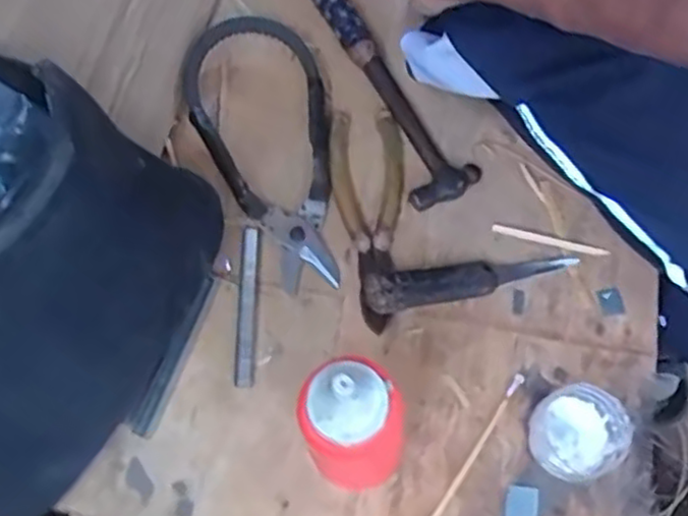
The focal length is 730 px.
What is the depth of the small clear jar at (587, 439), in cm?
44.9
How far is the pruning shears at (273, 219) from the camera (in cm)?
52.0
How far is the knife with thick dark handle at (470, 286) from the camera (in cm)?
48.8
